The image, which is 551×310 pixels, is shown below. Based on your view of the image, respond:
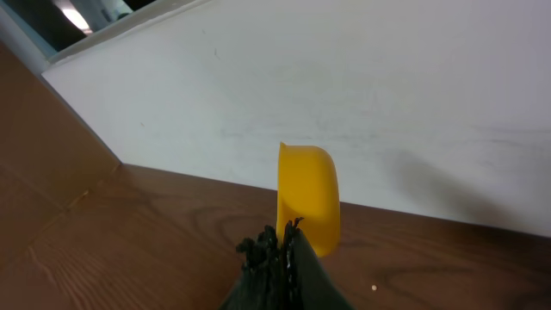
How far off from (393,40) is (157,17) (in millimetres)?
328

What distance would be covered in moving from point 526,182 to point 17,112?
108.4 centimetres

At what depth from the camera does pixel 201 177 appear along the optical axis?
0.701 m

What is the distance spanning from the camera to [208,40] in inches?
15.02

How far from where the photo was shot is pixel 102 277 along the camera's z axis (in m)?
0.563

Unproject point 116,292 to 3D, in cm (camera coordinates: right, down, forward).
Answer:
(-29.1, 25.9, 51.6)

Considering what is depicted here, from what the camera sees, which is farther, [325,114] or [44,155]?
[44,155]

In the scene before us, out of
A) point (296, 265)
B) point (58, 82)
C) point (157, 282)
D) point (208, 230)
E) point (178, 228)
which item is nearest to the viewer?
point (296, 265)

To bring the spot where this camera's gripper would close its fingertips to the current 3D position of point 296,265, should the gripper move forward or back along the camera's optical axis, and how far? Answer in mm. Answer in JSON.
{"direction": "back", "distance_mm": 23}

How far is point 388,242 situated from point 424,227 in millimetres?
53

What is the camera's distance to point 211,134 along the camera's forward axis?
0.541 m

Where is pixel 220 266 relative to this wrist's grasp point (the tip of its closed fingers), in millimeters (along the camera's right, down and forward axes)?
(-88, 156, 377)

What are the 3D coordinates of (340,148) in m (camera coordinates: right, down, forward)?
(0.096, -0.007, 0.396)

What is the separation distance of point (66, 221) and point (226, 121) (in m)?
0.659

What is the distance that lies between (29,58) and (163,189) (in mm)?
530

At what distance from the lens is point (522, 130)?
26.7cm

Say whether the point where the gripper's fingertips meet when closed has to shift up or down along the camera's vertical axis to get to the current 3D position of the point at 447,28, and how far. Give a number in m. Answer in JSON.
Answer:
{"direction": "up", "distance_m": 0.144}

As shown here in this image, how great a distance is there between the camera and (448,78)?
268mm

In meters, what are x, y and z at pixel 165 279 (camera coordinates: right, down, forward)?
(-0.191, 0.225, 0.496)

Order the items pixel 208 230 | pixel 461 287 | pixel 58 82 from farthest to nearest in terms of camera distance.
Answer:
pixel 58 82, pixel 208 230, pixel 461 287

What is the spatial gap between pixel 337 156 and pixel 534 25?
0.244 metres

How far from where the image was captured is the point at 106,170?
936mm

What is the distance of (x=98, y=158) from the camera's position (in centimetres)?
91.6

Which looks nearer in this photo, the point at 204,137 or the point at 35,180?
the point at 204,137

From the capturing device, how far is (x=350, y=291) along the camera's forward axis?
36.2 cm

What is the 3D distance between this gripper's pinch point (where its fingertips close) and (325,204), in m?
0.032

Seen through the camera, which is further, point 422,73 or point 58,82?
point 58,82
